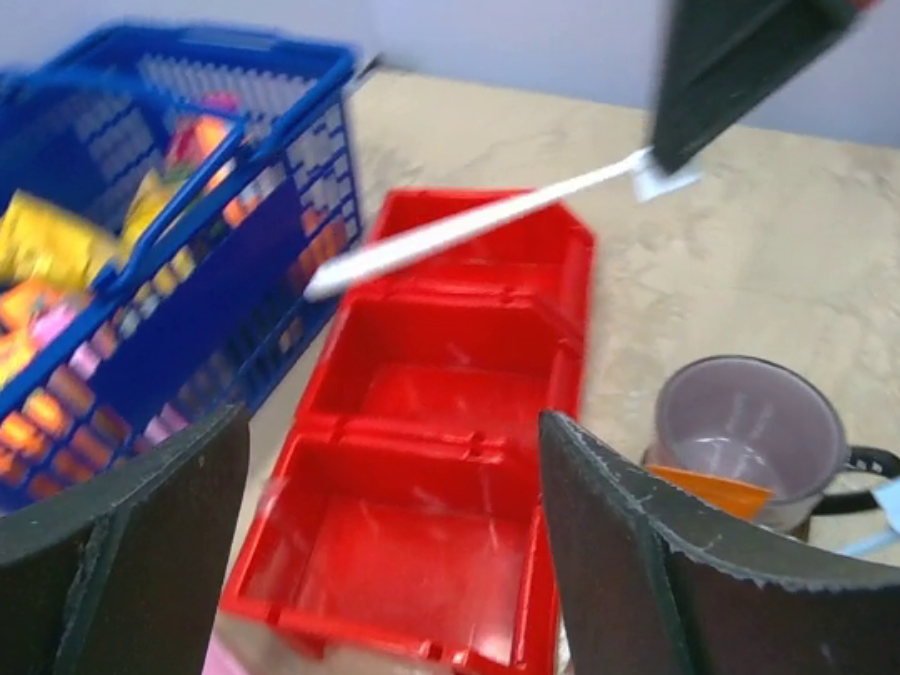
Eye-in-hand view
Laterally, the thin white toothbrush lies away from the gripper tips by 0.6 inches left.
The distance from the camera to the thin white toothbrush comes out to 12.1 inches.
